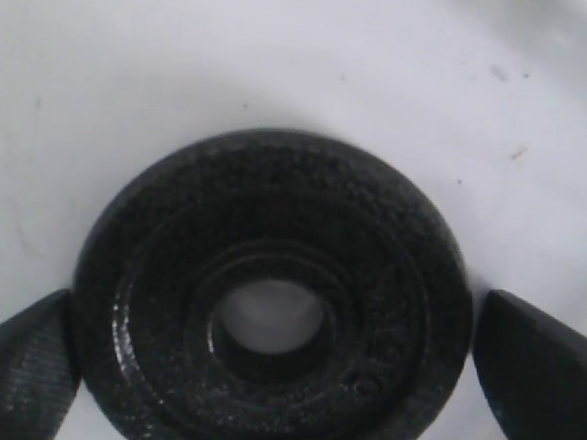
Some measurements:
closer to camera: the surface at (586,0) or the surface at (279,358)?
The surface at (586,0).
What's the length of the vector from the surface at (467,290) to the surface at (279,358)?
4.3 centimetres.
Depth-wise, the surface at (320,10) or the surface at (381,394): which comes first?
The surface at (320,10).
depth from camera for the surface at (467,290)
10.3 centimetres.
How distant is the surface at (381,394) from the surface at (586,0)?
8.9 centimetres.
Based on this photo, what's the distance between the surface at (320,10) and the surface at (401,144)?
3.1 centimetres.
